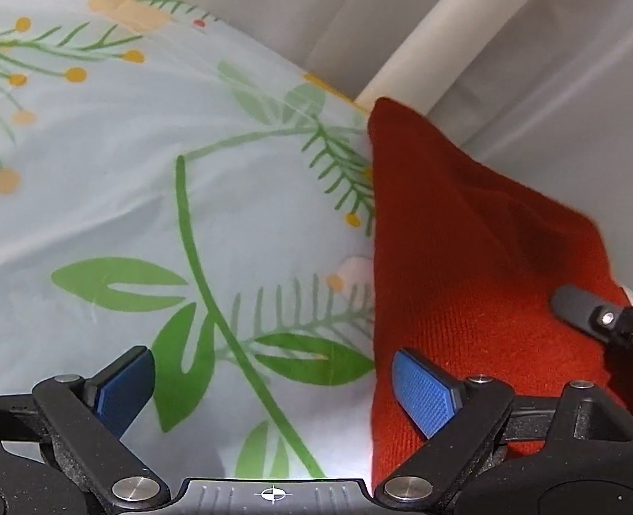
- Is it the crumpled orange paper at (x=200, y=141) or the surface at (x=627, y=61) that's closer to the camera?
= no crumpled orange paper visible
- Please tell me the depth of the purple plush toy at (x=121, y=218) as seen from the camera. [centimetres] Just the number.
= no purple plush toy visible
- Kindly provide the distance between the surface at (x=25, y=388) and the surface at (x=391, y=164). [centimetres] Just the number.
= 21.1
